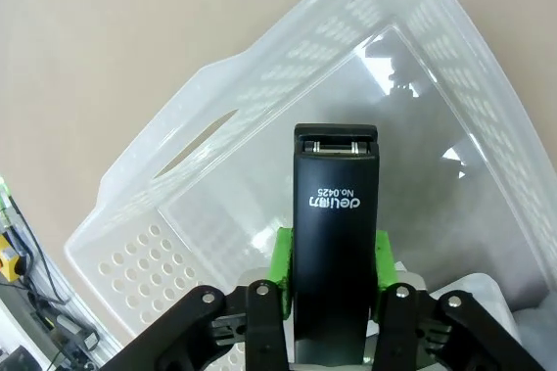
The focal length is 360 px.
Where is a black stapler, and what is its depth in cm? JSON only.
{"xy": [335, 225], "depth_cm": 10.5}
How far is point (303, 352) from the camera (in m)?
0.111
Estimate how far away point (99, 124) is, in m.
0.243
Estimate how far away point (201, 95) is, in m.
0.200
